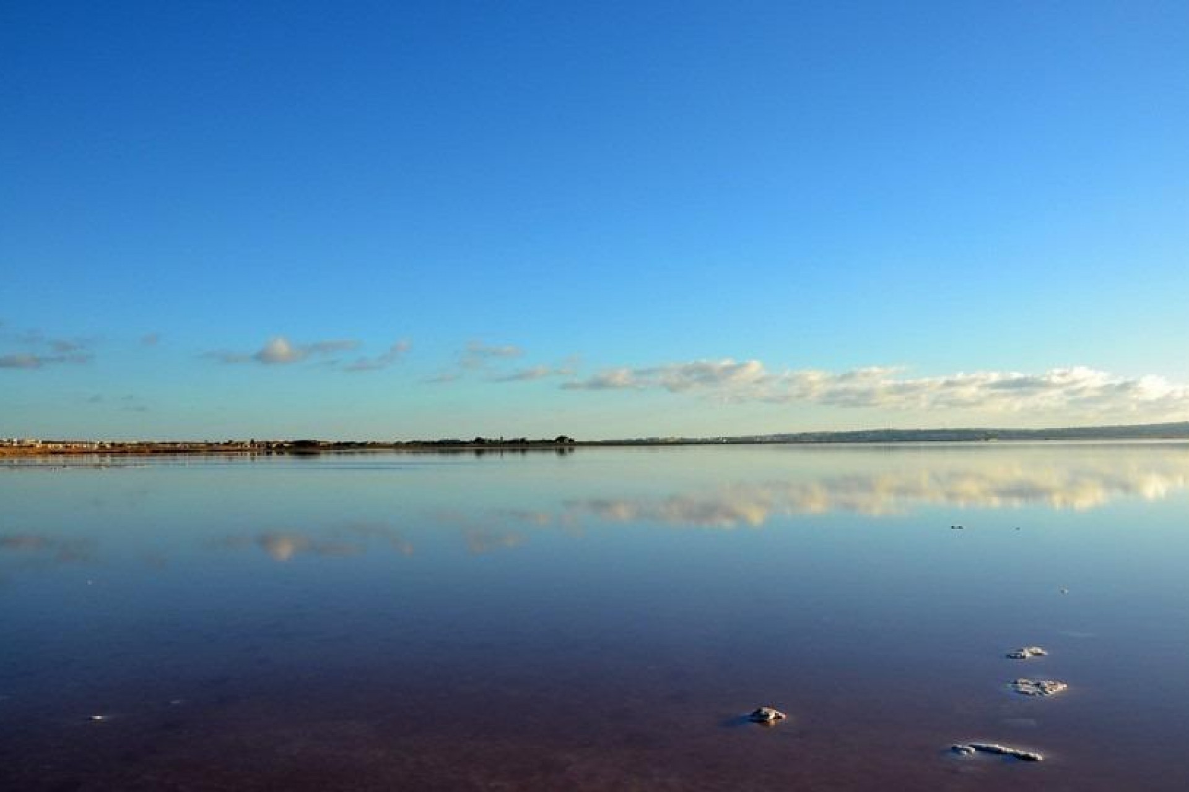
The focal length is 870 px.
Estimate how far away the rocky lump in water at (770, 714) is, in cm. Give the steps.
Endpoints: (748, 714), (787, 718)
Actual size ~ 31.2 cm
Size in the image = sqrt((787 - 748)**2 + (718 - 714)**2) = 39 px
Depth = focal length * actual size / size in the image = 870 * 31.2 / 39 = 696.0 cm
